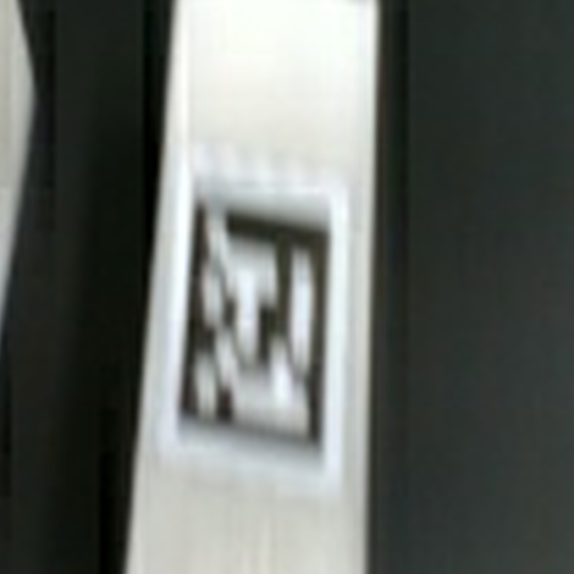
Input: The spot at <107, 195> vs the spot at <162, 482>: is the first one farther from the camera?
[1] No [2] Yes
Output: 2
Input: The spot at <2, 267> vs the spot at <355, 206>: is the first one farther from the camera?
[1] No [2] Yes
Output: 2
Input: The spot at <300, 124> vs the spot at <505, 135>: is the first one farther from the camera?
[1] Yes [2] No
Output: 2
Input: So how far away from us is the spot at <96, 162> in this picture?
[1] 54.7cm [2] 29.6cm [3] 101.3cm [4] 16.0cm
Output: 4
